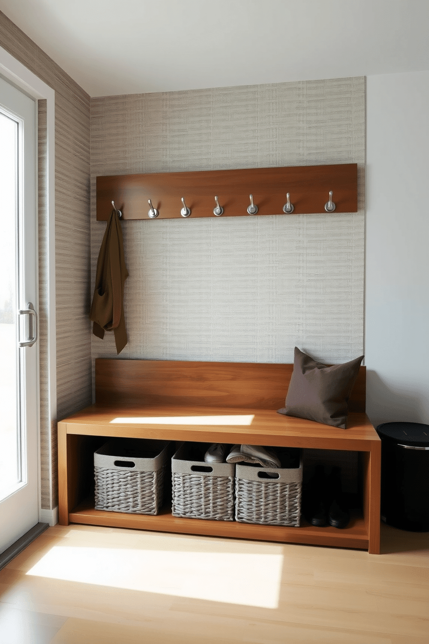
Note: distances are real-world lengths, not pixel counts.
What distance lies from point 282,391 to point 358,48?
5.88 ft

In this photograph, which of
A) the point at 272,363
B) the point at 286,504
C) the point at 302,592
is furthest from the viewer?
the point at 272,363

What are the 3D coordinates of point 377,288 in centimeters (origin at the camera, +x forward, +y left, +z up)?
(265, -91, 18)

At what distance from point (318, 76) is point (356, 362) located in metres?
1.58

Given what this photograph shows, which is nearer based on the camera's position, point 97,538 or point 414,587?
point 414,587

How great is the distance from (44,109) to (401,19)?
1708 millimetres

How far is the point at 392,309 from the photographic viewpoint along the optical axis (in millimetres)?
2646

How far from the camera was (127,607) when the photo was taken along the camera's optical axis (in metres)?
1.81

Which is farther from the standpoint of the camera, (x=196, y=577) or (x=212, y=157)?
(x=212, y=157)

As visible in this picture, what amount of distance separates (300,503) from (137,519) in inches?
32.7

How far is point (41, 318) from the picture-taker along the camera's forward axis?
2.39 metres

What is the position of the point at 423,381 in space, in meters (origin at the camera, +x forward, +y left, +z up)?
(2.63, -1.16, -0.33)

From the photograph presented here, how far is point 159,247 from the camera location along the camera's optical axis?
2.88 meters

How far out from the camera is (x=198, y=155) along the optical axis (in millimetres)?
2824

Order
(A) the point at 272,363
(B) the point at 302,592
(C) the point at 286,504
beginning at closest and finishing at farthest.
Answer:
1. (B) the point at 302,592
2. (C) the point at 286,504
3. (A) the point at 272,363

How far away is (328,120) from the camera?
8.79ft

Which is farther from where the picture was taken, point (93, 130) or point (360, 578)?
point (93, 130)

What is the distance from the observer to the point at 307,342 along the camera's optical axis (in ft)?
8.97

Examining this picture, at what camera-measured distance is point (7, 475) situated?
2.21 m

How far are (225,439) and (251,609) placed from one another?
0.72m

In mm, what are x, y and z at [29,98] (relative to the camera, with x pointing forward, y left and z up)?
(2303, 893, 1082)

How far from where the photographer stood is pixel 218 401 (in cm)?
277

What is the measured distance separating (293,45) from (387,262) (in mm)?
1210
